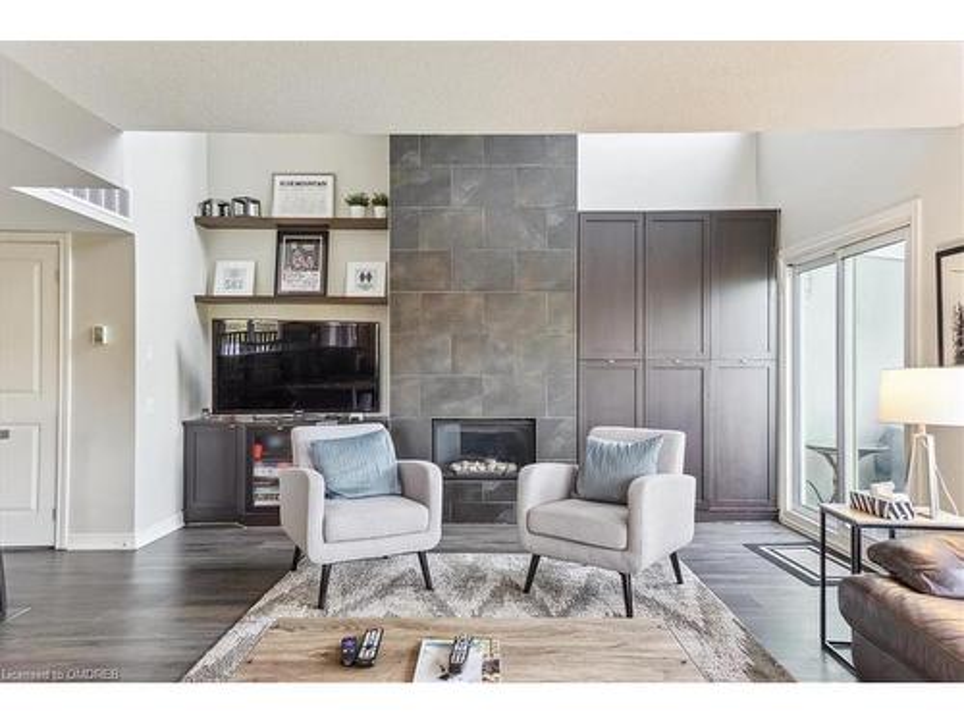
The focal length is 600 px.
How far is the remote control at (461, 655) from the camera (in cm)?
163.1
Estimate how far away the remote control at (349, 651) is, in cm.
165.0
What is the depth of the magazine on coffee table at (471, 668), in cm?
162.3
